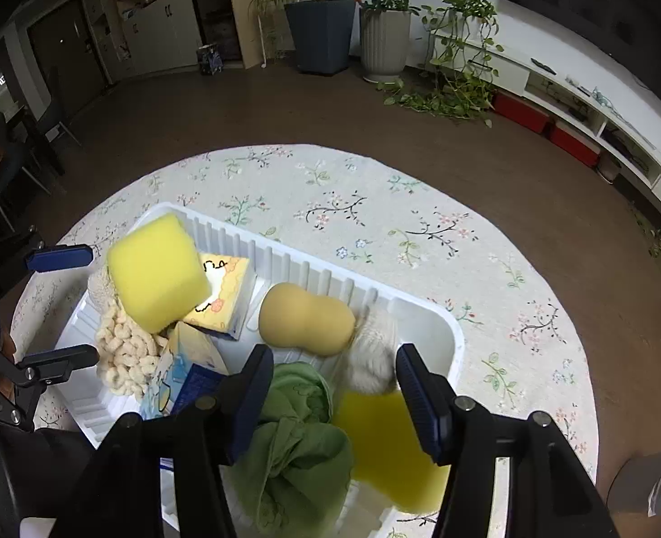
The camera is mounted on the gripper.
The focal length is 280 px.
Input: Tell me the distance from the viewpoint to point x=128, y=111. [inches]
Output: 65.3 in, roughly.
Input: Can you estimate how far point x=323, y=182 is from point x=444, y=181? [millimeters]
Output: It's about 819 mm.
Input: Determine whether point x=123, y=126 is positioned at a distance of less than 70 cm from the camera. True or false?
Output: False.
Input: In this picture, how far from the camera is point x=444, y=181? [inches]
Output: Approximately 36.0 in.
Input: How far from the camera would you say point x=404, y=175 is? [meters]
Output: The depth is 0.256 m.
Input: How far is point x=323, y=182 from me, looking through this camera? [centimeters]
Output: Depth: 25.3 cm.
